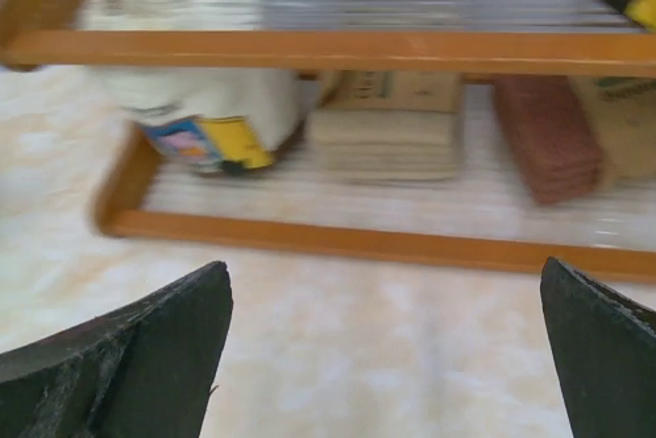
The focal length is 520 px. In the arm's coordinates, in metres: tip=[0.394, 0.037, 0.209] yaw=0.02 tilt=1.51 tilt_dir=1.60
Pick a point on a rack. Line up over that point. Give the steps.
Rack: pixel (560, 33)
Where the gripper would land: (431, 429)
Error right in the image ~ 0.080 m
Error up in the image ~ 0.143 m
Image right, in the arm's axes = (cos(yaw), sin(yaw)) = (cos(0.02), sin(0.02)) = (1.000, 0.020)
Image up, in the arm's axes = (-sin(yaw), cos(yaw)) = (-0.020, 1.000)
Move = error right * image right + error up * image up = 0.080 * (1.000, 0.020) + 0.143 * (-0.020, 1.000) = (0.077, 0.145) m
New position = tip + move = (0.394, 0.037) + (0.077, 0.145) = (0.471, 0.182) m
Distance to move = sqrt(0.077**2 + 0.145**2) = 0.164 m
Lined up before moving (within 0.02 m)? 0.164 >= 0.02, so no
